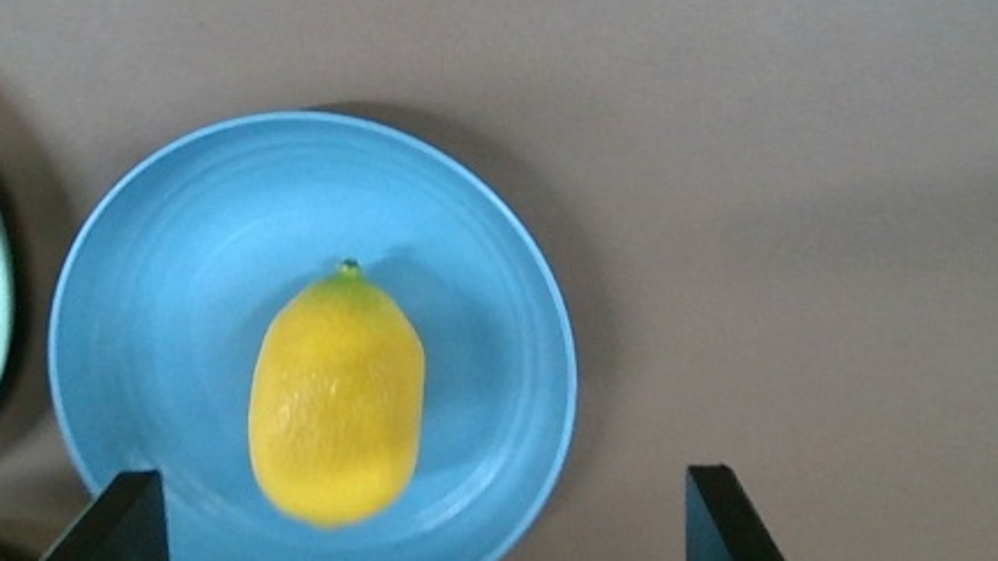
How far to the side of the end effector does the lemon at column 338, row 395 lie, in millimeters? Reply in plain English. To line the gripper up with the lemon at column 338, row 395, it needs to move 36 millimeters to the left.
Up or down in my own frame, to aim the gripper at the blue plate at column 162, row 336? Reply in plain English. In gripper coordinates, the vertical direction toward the blue plate at column 162, row 336 is down.
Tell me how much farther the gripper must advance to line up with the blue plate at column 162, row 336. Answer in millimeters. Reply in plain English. Depth-wise, along the approach, the blue plate at column 162, row 336 lies in front of the fingers by 174 millimeters.
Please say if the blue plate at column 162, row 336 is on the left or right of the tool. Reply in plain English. From the hand's current position, the blue plate at column 162, row 336 is to the left.
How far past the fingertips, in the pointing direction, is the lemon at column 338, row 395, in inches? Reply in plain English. The lemon at column 338, row 395 lies ahead of the gripper tips, along the gripper axis, by 4.7 inches.
